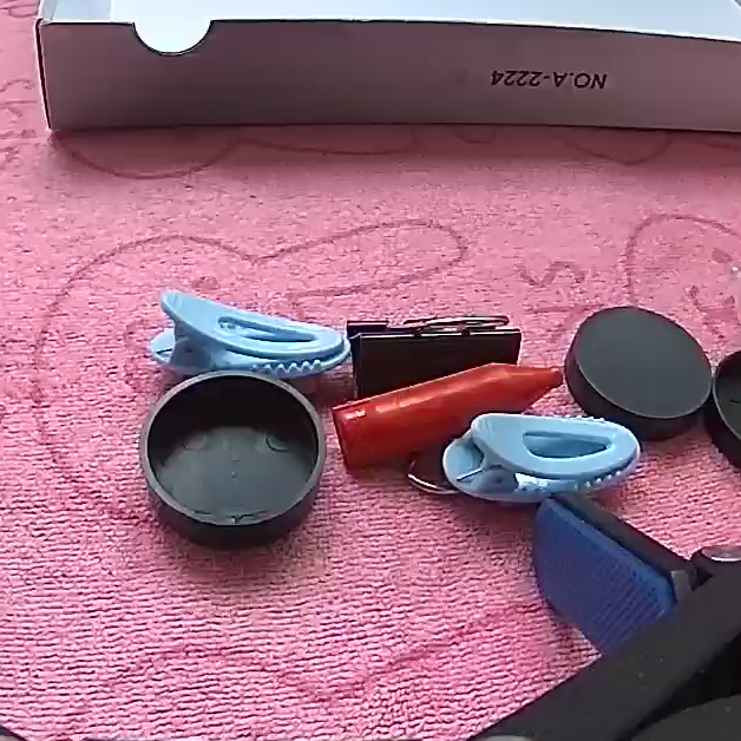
Starting your eye at the black round cap at column 235, row 444 in the image and moving it to the black clip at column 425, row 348, does your gaze move right or left?

right

Suppose the picture is spun 180°: on which side of the black round cap at column 235, row 444 does the black clip land, right or left?

left

